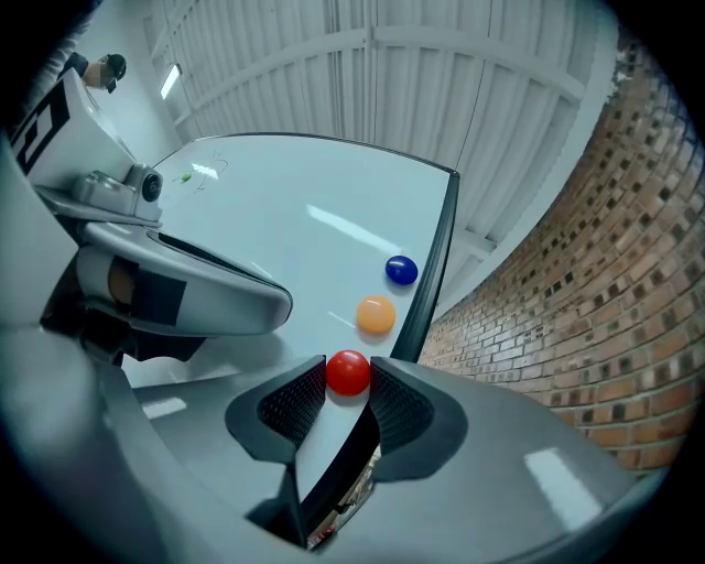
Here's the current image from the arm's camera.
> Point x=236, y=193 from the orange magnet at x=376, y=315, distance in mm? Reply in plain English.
The Euclidean distance from point x=236, y=193 to the orange magnet at x=376, y=315 measures 268 mm.
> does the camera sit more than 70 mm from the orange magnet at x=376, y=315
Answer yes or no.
yes
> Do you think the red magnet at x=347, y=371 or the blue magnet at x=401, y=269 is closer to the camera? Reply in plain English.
Of the red magnet at x=347, y=371 and the blue magnet at x=401, y=269, the one in front from the camera's view is the red magnet.
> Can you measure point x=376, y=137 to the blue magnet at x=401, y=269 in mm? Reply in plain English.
The vector from point x=376, y=137 to the blue magnet at x=401, y=269 has a length of 1599 mm.
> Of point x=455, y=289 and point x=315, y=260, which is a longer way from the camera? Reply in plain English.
Between point x=455, y=289 and point x=315, y=260, the greater distance from the camera belongs to point x=455, y=289.
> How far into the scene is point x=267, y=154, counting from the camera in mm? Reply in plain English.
Along the camera's viewing axis, point x=267, y=154 is 284 mm out.
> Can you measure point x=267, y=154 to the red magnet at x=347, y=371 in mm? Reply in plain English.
Point x=267, y=154 and the red magnet at x=347, y=371 sit about 416 mm from each other.
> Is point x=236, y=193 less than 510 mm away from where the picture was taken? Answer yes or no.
yes
